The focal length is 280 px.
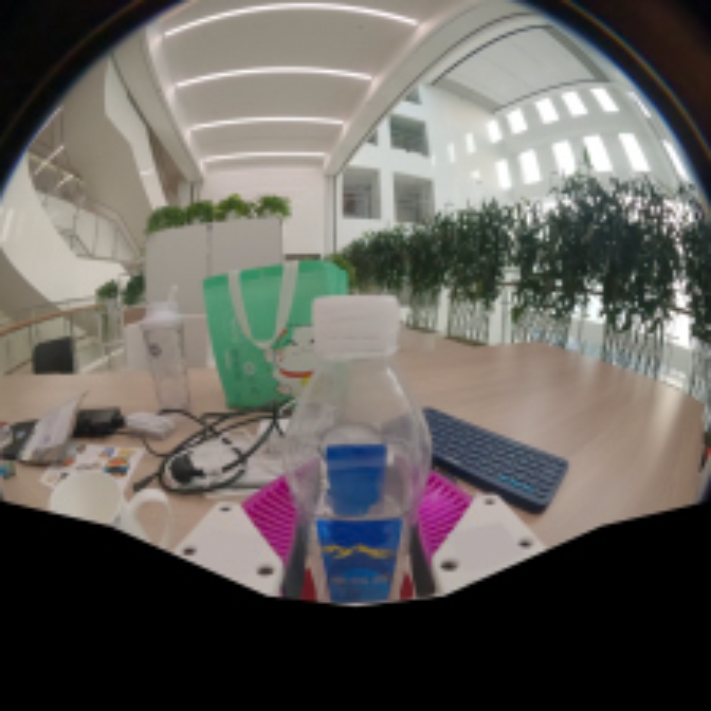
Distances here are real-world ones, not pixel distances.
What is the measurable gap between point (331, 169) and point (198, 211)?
6.041 meters

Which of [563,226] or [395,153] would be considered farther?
[395,153]

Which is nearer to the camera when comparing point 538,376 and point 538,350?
point 538,376

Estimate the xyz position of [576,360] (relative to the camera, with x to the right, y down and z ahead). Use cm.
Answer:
(82.4, 2.4, 79.8)

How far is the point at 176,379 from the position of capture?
1.436 ft

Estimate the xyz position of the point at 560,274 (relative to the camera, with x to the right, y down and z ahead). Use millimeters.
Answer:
(1731, -677, 1813)

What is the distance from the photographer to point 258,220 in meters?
2.480

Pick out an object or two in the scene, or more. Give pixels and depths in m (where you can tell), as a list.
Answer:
- clear drinking glass [166,363]
- flat dark blue keyboard [499,458]: 0.298 m
- blue label [360,445]
- pale wooden table [588,398]: 0.460 m

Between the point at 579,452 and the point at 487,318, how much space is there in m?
2.693

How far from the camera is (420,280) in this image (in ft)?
11.289

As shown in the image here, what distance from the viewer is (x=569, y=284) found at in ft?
5.734

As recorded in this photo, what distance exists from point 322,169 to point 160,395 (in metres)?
8.902

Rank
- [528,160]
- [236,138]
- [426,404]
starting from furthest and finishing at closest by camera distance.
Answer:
[236,138] → [528,160] → [426,404]

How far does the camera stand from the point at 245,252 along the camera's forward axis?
2505 millimetres

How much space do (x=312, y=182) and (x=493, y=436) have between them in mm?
8772

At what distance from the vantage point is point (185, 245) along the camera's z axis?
2.268m

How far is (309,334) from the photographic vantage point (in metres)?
0.472

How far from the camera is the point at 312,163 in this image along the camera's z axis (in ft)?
22.974
